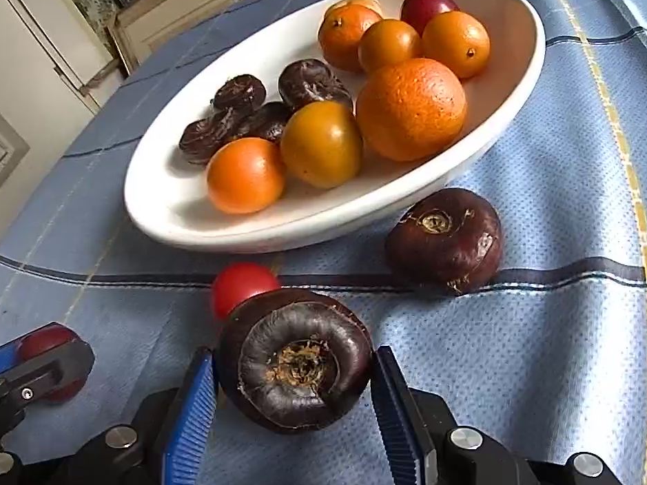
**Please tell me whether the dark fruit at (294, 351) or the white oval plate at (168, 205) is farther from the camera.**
The white oval plate is the farther one.

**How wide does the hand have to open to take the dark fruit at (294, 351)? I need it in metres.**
0.042 metres or so.

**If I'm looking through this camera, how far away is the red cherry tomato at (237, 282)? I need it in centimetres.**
Approximately 15.9 centimetres.

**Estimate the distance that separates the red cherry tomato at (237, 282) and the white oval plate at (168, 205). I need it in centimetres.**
Roughly 9.7 centimetres in a straight line.

